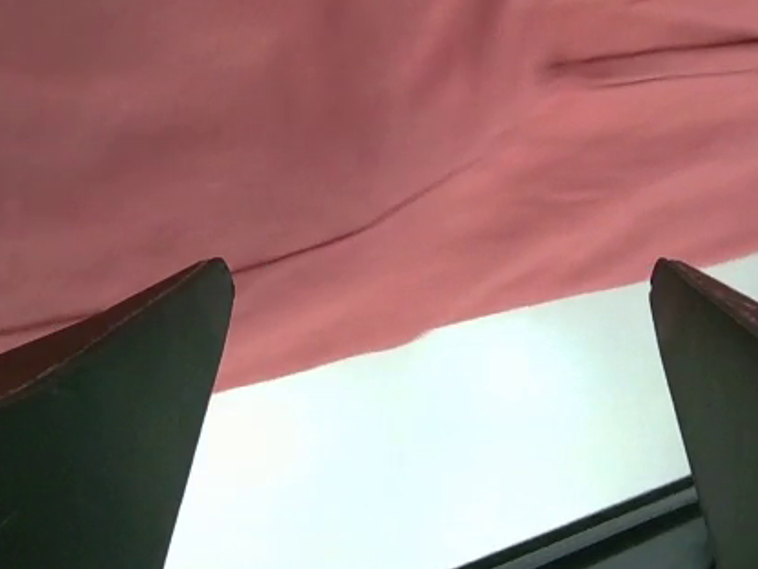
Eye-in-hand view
> the cloth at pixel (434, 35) less than 2 inches from the end effector fingertips
no
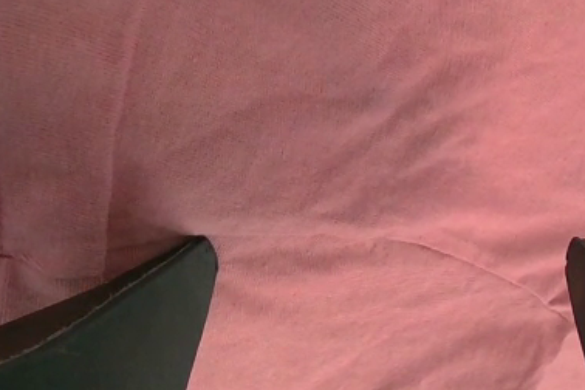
> the cloth at pixel (324, 37) less than 5 inches from the end effector fingertips
yes
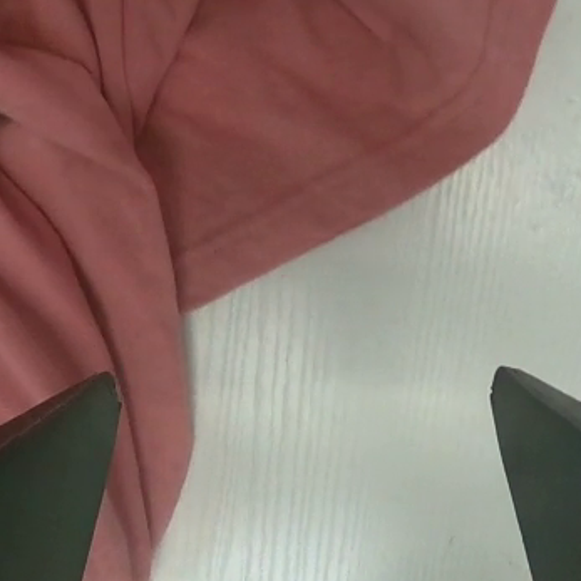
> the cloth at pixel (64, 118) less than 11 inches from the end effector fingertips
yes
